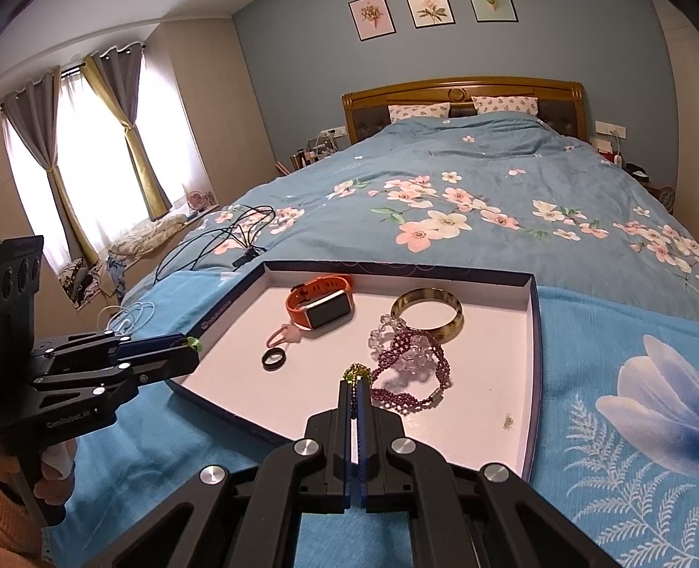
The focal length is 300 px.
Operator: Is the point at (311, 132) in front of the point at (581, 404), as seen from the camera? Reply YES or NO.
Robot: NO.
Operator: how about the point at (484, 439), is it farther than 7 centimetres from the camera
Reply YES or NO.
Robot: YES.
Operator: Estimate the true distance between the point at (215, 218) and the point at (311, 132). [cm] Tell me briefly.
Robot: Best guess: 180.0 centimetres.
Operator: please estimate depth for the point at (452, 200)
[cm] Tell me briefly.
Robot: 67.1 centimetres or so.
Operator: From the camera's point of view, how much farther is the point at (215, 218) than the point at (332, 497) (cm)? Answer in a sentence.
Robot: The gap is 104.2 centimetres.
